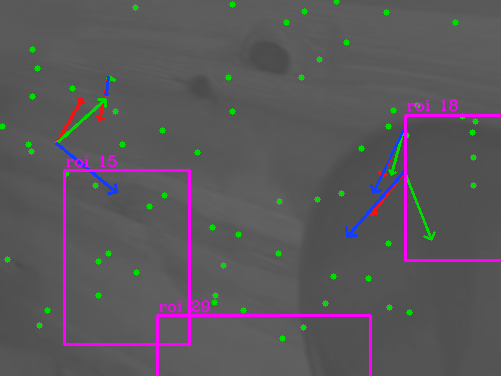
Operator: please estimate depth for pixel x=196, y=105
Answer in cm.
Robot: 36.0
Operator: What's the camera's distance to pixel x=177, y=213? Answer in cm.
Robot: 38.3
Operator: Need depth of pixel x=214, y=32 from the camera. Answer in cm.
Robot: 34.3
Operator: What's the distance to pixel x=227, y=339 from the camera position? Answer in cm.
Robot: 37.6
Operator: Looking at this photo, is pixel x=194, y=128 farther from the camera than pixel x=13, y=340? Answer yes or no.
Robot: No
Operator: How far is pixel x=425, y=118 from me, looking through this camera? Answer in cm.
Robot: 28.0
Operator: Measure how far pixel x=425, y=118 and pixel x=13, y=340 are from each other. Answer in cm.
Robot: 47.8
